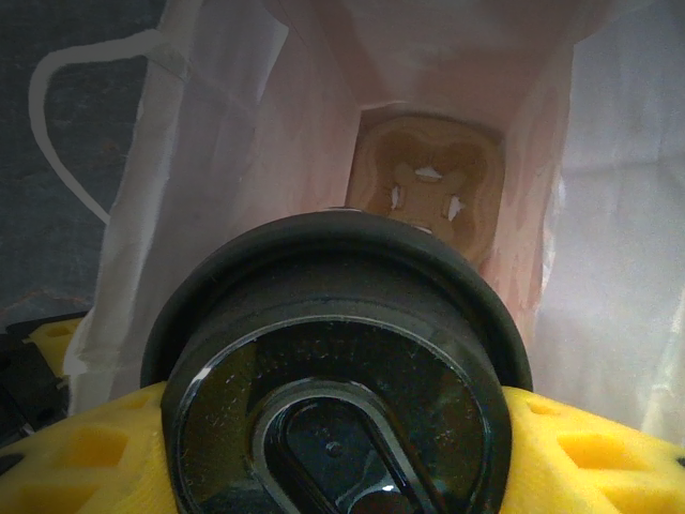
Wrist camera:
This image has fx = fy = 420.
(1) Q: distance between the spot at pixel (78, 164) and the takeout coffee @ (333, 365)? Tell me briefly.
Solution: I'd say 43.1 centimetres.
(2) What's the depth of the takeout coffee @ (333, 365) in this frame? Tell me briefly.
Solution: About 7.4 centimetres from the camera.
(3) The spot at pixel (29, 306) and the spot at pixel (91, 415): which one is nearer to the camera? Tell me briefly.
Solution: Closer: the spot at pixel (91, 415)
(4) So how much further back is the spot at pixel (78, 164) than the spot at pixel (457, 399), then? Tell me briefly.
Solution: I'd say 32.8 centimetres.
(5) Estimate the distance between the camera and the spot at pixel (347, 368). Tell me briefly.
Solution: Estimated at 7.4 centimetres.
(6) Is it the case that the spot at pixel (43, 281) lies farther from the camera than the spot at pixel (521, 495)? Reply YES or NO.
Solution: YES
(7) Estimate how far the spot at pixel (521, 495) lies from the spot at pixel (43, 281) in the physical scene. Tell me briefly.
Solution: They're about 46.4 centimetres apart.
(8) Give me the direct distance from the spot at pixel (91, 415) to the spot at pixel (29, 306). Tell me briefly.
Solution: approx 42.3 centimetres
